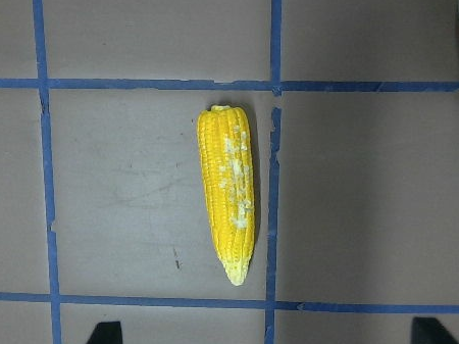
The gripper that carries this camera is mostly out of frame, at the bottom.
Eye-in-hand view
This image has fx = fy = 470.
is the gripper right of the corn @ (221, 128)
Answer: Yes.
Quick check: fingertips to the corn @ (221, 128), along the approach axis, how far? Answer in cm. Tell me briefly.
Answer: Close to 30.3cm.
